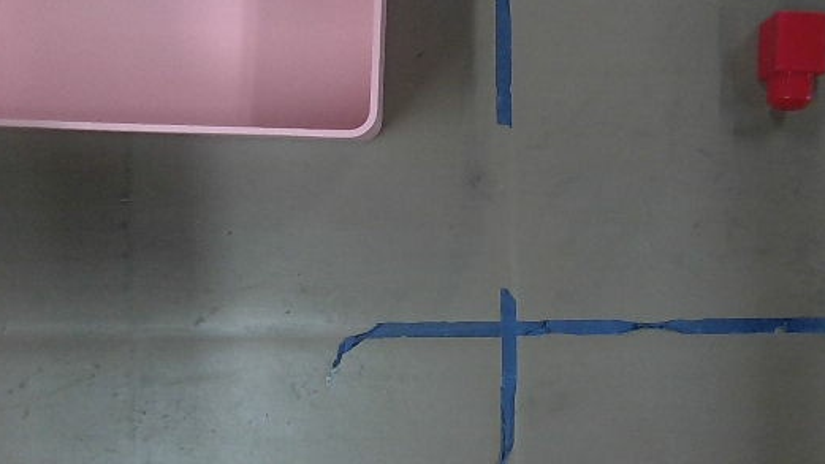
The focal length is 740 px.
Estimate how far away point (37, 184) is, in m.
0.50
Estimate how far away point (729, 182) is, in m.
0.48
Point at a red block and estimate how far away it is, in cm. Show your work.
Pixel: (794, 57)
Edge pixels: (794, 11), (794, 110)
Span in the image = 110 − 11 = 99 px
Physical span ≈ 6.0 cm
Depth = focal length × physical span ÷ span in the image = 740 × 6.0 ÷ 99 = 44.8 cm
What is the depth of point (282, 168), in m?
0.49
